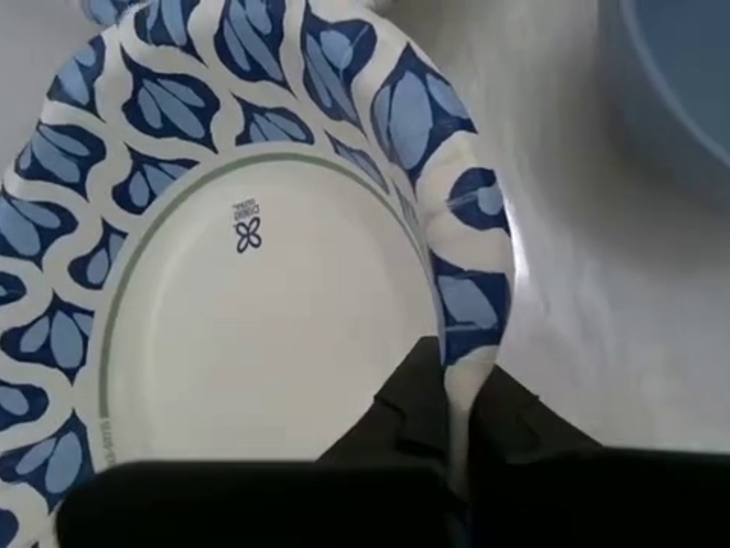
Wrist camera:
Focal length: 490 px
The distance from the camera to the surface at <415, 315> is 12.6 cm.
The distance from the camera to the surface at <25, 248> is 15.1 cm.
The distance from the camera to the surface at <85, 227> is 15.9 cm.
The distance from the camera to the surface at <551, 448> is 5.8 cm.
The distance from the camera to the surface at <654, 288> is 21.2 cm.
